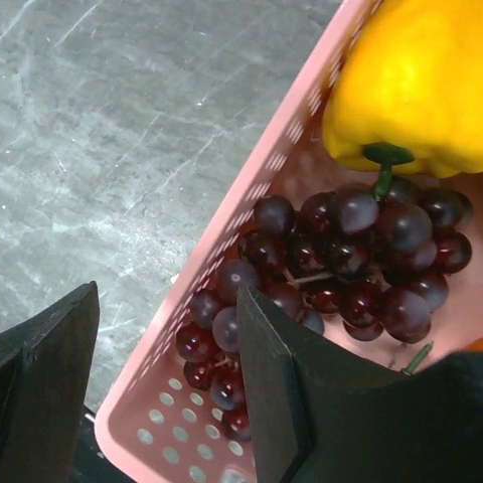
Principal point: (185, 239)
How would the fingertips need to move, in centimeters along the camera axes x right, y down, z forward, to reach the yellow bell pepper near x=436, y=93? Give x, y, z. (9.3, -6.9, 0.0)
